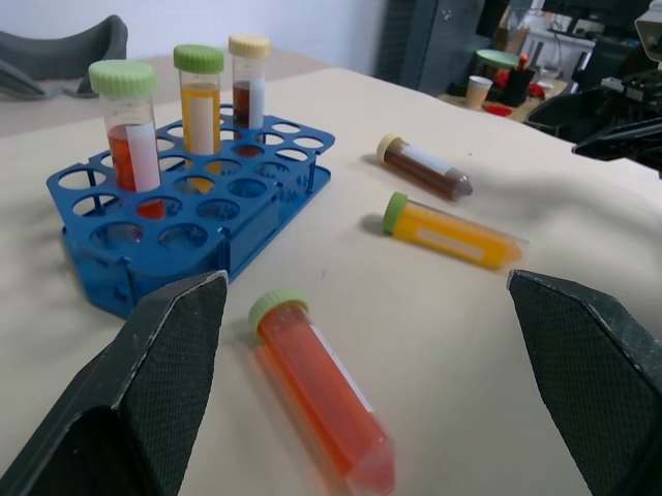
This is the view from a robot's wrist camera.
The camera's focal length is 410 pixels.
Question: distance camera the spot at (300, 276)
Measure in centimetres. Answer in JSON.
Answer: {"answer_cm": 28}

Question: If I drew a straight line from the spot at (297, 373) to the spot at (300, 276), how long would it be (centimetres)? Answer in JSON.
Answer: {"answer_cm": 10}

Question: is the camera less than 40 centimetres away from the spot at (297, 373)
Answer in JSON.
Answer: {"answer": true}

